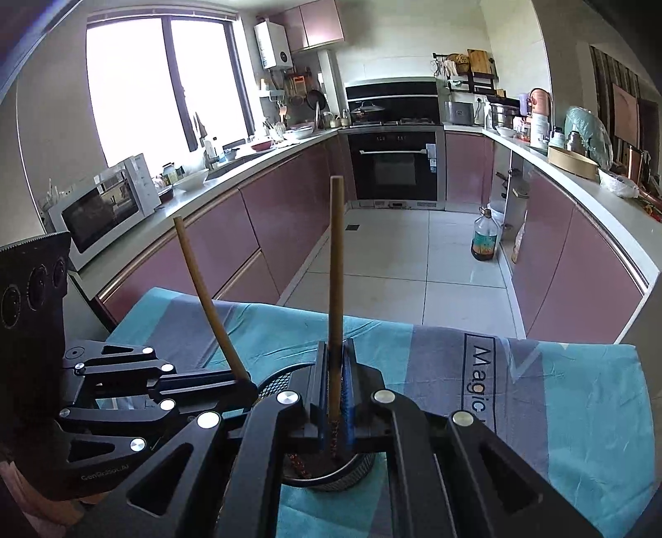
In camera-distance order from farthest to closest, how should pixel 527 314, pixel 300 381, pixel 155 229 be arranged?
1. pixel 527 314
2. pixel 155 229
3. pixel 300 381

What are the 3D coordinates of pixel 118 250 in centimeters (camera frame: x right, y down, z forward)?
(-63.1, -10.5, 54.3)

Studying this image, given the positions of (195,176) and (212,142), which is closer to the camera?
(195,176)

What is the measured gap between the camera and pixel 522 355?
21.8 centimetres

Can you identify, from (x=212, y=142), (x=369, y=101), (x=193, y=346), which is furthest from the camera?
(x=369, y=101)

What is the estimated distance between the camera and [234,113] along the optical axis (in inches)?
65.11

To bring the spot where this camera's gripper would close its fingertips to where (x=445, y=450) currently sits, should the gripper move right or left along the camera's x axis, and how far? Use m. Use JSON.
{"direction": "right", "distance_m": 0.033}

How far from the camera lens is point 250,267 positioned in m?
1.093

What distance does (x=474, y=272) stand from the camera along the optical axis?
1385mm

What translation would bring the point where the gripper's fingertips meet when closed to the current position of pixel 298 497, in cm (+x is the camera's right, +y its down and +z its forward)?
(-3.1, 14.8, 3.5)

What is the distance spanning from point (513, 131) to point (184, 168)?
78.38 inches

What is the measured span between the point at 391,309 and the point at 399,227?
0.899m

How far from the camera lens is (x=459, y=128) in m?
1.513

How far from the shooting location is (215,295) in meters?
0.903

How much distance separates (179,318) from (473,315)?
4.091 ft

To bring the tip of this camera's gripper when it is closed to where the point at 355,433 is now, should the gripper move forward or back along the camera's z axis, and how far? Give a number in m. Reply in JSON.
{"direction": "back", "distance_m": 0.063}

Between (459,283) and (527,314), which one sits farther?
(459,283)

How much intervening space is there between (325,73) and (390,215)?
1621 millimetres

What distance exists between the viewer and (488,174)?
1.595 metres

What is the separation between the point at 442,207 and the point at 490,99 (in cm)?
108.4

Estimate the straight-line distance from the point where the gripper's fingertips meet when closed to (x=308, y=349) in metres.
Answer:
0.171

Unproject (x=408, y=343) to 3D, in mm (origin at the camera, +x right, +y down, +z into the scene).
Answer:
(84, 63, 268)

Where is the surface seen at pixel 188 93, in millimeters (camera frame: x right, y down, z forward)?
(-995, -1328, 1156)

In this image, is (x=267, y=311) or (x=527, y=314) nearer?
(x=267, y=311)

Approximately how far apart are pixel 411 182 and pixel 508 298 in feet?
4.239

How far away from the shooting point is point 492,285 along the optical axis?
127.0 centimetres

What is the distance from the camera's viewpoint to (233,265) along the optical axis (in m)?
0.987
